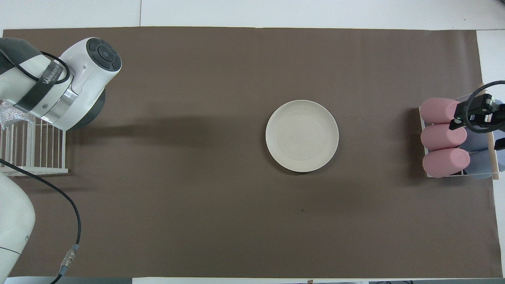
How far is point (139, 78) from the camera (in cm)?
88.1
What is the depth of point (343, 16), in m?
0.908
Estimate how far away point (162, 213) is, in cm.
83.7
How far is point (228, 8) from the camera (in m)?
0.914
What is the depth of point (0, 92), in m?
0.418
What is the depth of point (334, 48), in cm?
89.2
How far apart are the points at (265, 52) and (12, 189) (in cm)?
73.1
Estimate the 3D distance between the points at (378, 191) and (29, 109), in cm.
88.5
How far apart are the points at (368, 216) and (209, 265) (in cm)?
50.9
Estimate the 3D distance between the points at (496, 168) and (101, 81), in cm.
91.6
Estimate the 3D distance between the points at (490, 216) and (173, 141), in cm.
100.7
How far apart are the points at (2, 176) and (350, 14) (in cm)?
98.6
